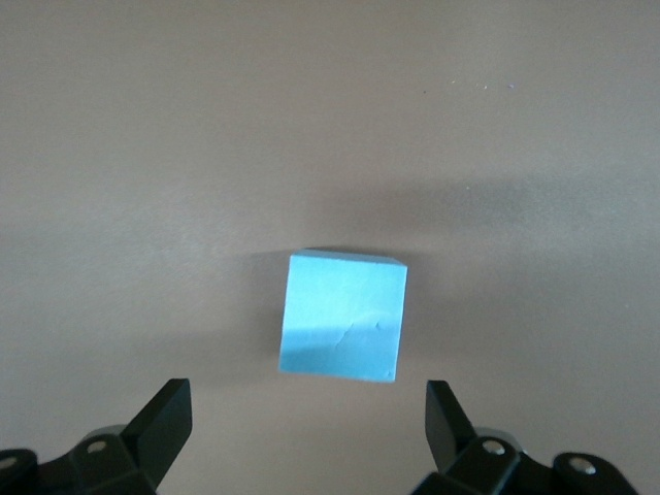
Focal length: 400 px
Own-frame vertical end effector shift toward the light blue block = Up.
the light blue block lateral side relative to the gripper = Right.
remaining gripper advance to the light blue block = 4 cm.
